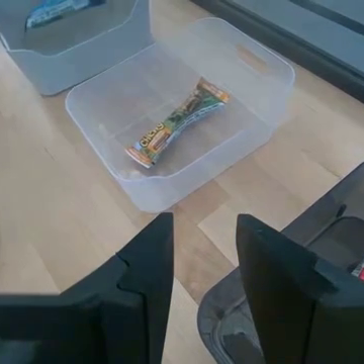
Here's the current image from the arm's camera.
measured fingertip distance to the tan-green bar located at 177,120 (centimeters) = 26.7
